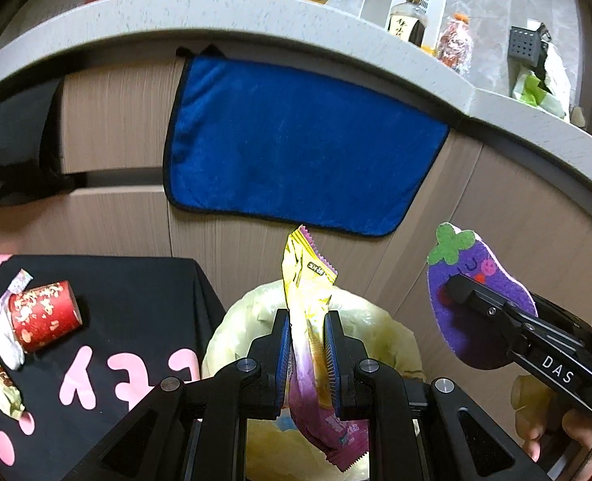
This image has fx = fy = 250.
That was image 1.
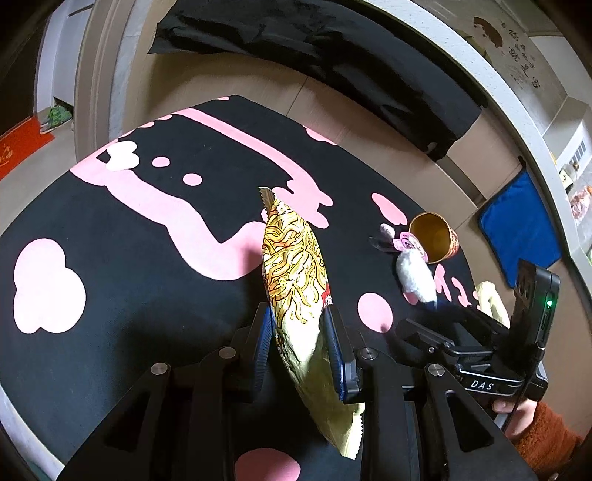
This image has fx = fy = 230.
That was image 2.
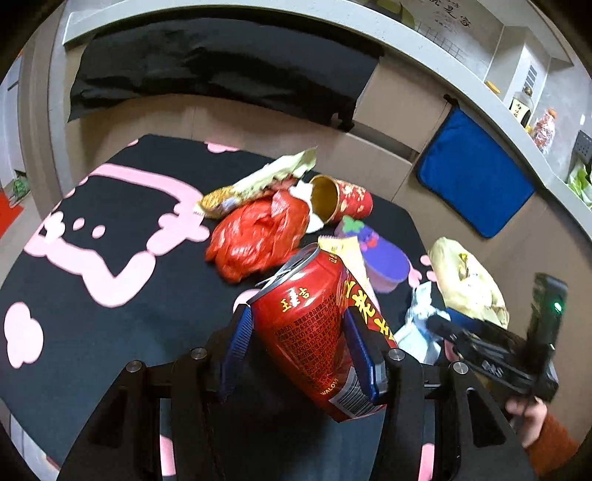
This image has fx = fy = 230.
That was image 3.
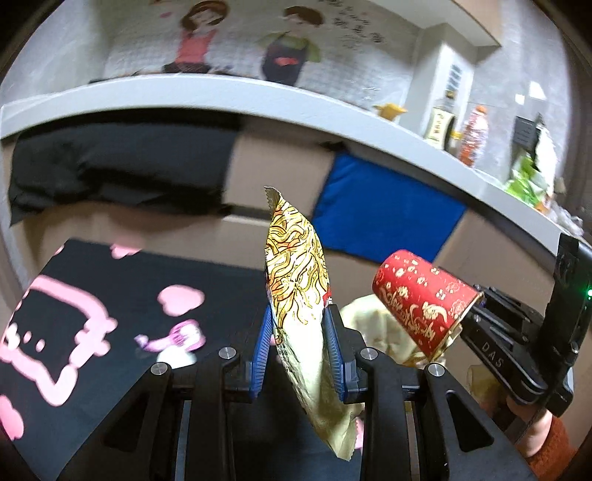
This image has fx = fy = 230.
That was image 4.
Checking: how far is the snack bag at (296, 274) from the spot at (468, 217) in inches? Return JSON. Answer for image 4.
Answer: {"value_in": 22.3}
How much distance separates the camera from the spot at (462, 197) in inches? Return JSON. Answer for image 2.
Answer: {"value_in": 14.8}
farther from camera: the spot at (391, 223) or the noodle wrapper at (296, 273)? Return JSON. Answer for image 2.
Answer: {"value": "spot at (391, 223)"}
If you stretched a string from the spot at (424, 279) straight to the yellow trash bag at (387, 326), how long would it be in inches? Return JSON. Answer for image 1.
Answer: {"value_in": 7.0}
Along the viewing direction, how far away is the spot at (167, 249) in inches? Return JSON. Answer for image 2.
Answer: {"value_in": 5.8}
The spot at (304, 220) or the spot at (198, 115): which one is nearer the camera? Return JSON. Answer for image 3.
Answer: {"value": "spot at (304, 220)"}
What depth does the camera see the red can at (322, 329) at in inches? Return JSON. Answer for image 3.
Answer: {"value_in": 3.9}
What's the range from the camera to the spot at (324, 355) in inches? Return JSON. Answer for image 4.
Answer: {"value_in": 4.0}
